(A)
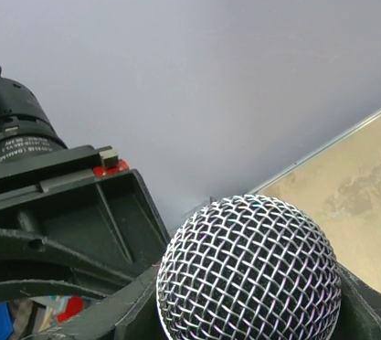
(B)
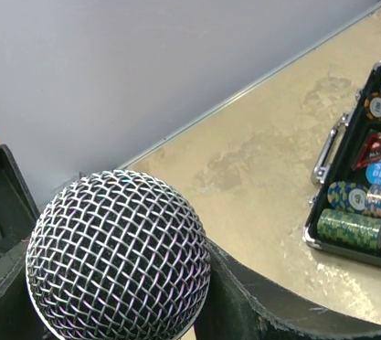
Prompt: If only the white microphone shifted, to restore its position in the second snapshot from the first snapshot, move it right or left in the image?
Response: left

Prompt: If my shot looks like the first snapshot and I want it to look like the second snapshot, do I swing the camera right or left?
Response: right

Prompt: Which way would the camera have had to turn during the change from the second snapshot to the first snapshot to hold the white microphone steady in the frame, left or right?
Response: right

